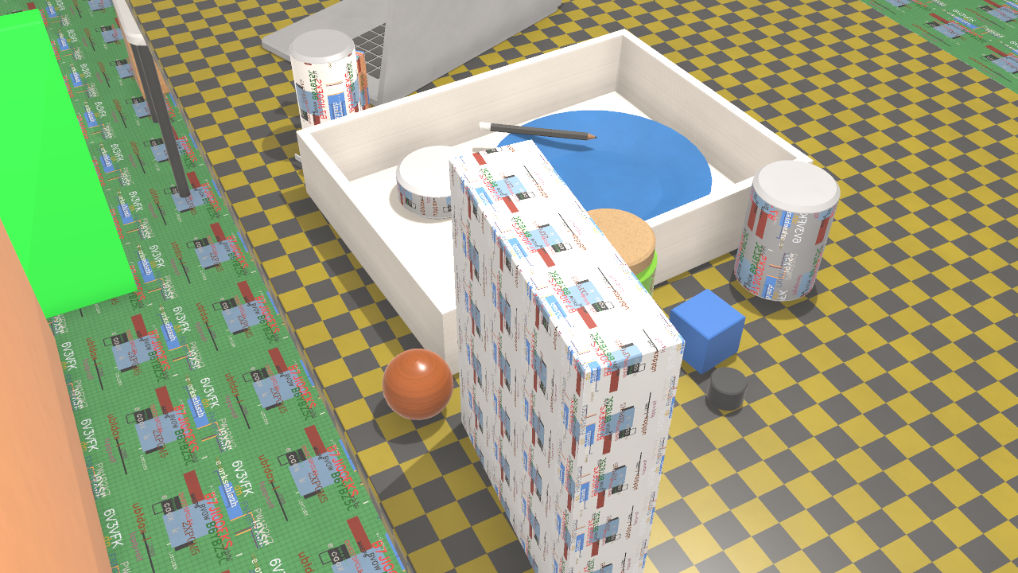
**Tell me the distance between the camera and the pencil located at [535, 131]. (Unit: meters)**
Somewhere near 1.03 m.

**The cylinder located at [727, 388] vs the can located at [427, 181], which is nearer the lens?**
Should be the cylinder.

**How far does the camera sit from pixel [688, 91] (meters)?**
Pixel [688, 91] sits about 1.03 m away.

**Distance of the can located at [427, 181] relative to the pencil located at [535, 131] (meters)?**
0.15 m

**What distance is there between the cylinder located at [727, 388] and pixel [688, 48] (meters)?**
Estimated: 0.59 m.

**What's the additional depth of pixel [1007, 334] compared with pixel [942, 515] (meters)?**
It's 0.14 m farther away.

**Tell me the distance between pixel [688, 91] and pixel [519, 124]. (Unit: meters)**
Just about 0.19 m.

**How far away from the viewer does pixel [539, 194] sit (meters)?**
Somewhere near 0.58 m.

